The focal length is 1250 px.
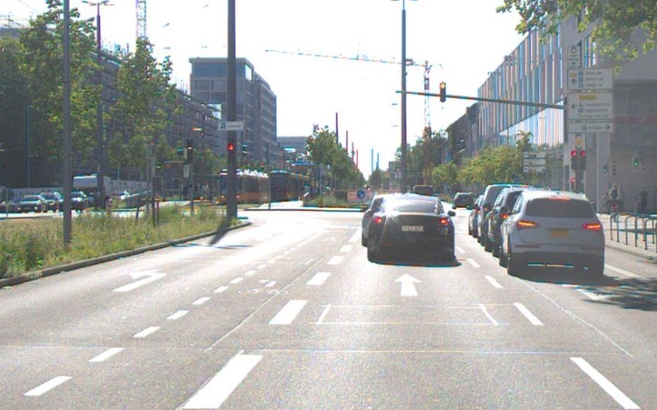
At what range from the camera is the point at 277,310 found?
16572mm

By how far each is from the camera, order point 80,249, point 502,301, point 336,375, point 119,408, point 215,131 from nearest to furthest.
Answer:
point 119,408
point 336,375
point 502,301
point 80,249
point 215,131

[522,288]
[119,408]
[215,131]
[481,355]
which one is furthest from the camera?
[215,131]

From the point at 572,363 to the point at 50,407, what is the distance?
4709mm

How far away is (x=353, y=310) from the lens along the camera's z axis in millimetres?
16644

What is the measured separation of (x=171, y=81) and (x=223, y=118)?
14.9 meters

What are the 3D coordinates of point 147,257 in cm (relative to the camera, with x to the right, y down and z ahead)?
(-393, 110, 2786)

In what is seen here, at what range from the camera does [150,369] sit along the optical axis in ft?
35.8

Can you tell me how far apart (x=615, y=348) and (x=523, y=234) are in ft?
37.9

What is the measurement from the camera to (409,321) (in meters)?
15.2

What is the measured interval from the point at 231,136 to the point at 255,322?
41019mm

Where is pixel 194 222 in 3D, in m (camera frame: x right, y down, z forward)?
(-4.38, 0.52, 41.63)

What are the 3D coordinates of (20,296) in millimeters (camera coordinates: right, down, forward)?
(-4302, 1225, 17984)

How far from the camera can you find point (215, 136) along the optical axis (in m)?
55.9

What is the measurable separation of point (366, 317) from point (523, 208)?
31.3 feet

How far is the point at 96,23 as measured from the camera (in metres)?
30.2

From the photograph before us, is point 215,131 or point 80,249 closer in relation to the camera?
point 80,249

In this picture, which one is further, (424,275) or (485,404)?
(424,275)

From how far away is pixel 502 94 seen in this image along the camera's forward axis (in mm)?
55293

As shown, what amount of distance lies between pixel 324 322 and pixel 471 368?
4400 mm

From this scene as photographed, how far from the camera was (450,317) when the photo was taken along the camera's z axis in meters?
15.6

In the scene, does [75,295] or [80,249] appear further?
[80,249]

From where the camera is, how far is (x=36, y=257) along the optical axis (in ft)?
73.4
